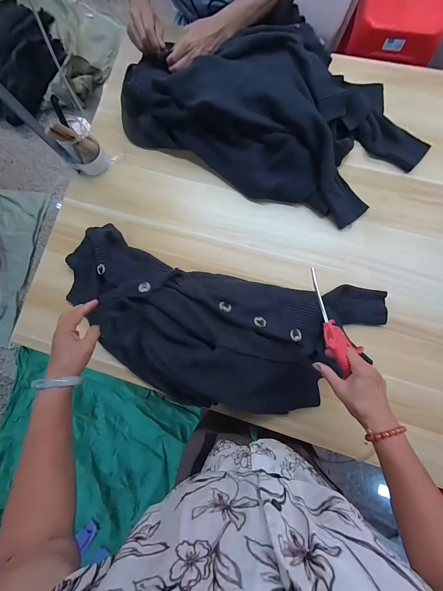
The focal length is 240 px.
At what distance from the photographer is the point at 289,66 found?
51.9 centimetres

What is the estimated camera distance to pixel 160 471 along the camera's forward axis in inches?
46.69

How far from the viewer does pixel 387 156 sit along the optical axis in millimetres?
595

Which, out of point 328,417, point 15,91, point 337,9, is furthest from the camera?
point 15,91

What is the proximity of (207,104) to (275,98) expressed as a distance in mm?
147

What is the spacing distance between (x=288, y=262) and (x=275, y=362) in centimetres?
25.0

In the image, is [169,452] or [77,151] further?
[169,452]

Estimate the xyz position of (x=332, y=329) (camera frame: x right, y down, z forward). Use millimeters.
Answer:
(192, 58, 412)

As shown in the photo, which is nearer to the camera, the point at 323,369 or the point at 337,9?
the point at 323,369

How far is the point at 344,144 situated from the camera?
574 mm

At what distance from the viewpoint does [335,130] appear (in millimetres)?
584

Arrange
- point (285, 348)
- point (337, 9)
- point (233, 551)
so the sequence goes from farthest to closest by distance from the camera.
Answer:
point (337, 9) > point (285, 348) > point (233, 551)

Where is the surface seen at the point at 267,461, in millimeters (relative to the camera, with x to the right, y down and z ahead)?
(79, 282, 405)

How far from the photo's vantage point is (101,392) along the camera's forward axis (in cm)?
126.9

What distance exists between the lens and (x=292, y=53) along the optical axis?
52.9 cm

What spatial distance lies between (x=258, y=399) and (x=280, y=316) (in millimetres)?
187

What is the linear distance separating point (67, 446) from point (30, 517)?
76 mm

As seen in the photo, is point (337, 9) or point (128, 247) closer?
point (128, 247)

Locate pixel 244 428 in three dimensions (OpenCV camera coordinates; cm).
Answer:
(6.4, 37.7, 67.5)

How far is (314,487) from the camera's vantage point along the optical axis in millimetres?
321

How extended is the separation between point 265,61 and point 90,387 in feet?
4.900

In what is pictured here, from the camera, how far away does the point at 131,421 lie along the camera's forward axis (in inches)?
48.71

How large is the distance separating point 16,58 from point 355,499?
299.5cm
